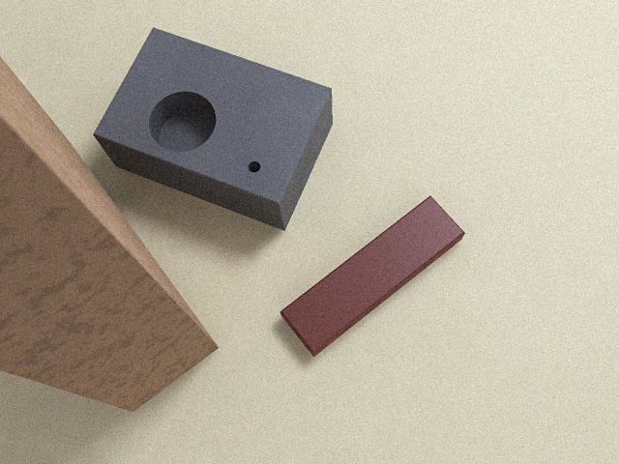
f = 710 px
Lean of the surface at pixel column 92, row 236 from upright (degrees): 0
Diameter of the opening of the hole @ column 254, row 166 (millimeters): 5
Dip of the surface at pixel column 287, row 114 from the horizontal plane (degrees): 0
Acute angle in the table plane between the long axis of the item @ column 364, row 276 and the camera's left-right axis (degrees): 38
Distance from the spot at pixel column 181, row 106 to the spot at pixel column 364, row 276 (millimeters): 108
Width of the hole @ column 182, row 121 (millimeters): 28
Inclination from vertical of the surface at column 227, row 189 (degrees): 1
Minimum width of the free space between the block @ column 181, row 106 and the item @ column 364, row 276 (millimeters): 29
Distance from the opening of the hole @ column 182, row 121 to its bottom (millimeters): 16
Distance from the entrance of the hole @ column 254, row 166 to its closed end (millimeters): 7
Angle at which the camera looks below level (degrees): 71
